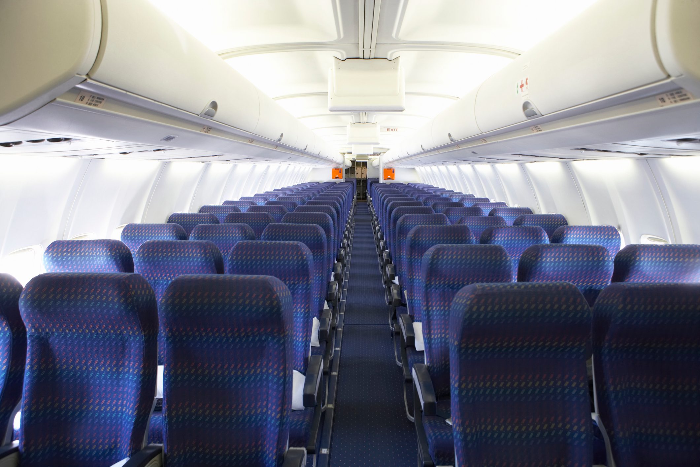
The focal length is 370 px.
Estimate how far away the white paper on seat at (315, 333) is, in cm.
309.0
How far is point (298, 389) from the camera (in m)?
2.287
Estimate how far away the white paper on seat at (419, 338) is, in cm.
293.0
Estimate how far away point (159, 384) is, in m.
2.418
